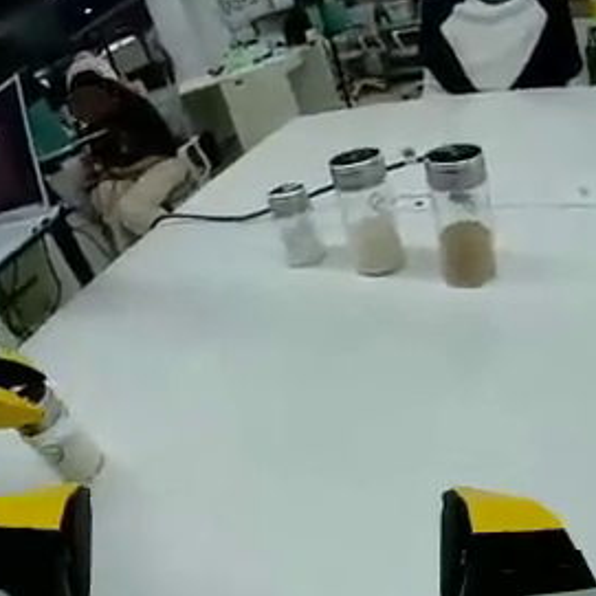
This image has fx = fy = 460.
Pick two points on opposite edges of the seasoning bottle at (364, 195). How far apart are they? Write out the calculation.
Physical size ≈ 12.7 cm
Edges: (353, 151), (385, 272)
Size in pixels = √((385 - 353)² + (272 - 151)²) = 125 px
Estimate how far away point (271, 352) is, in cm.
42.3
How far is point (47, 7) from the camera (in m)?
1.756
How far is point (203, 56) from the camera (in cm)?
555.0
